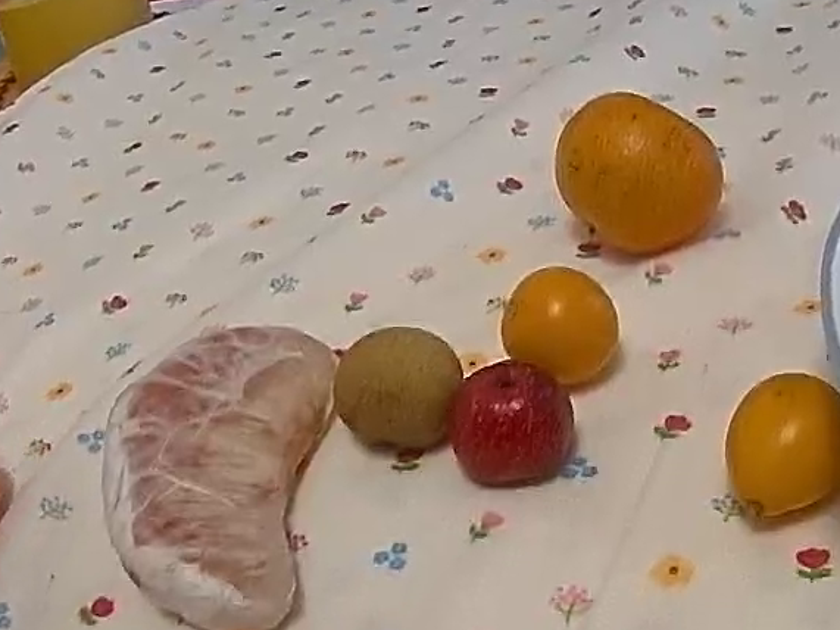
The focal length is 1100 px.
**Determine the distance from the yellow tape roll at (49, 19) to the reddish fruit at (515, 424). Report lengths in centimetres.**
Around 40.6 cm.

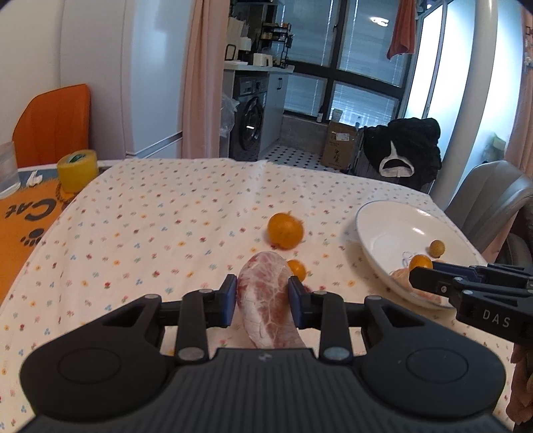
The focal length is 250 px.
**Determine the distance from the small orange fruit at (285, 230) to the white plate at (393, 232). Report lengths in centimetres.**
Around 17.6 cm.

